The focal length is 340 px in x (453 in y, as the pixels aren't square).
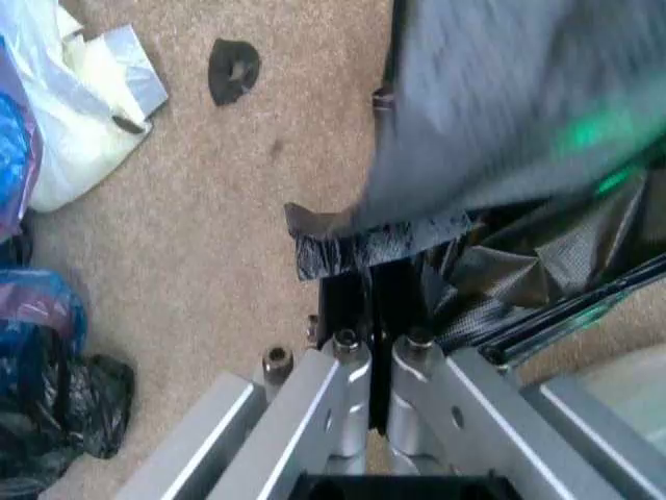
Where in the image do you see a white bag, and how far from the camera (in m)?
[74, 115], 0.319 m

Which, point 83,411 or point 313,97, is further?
point 313,97

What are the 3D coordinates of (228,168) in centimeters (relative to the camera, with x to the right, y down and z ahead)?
(-11.3, -6.9, 37.3)

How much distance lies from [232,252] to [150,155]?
12.9 cm

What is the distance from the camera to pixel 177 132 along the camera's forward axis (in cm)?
38.0

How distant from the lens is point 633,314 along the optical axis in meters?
0.333

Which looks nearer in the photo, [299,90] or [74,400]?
[74,400]

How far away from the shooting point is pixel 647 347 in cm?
31.6

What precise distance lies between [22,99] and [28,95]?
0.014 metres

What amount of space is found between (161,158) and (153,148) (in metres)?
0.014

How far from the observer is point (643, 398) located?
28.8 centimetres

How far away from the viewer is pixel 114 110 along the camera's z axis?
1.115 feet

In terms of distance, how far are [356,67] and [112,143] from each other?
27.0 centimetres

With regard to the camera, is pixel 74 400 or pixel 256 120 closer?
pixel 74 400

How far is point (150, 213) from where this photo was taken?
0.370 m

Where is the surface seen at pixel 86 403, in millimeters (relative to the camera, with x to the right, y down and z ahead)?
(-223, 104, 307)

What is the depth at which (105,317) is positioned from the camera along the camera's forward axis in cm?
35.6

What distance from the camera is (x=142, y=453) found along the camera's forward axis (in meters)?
0.337
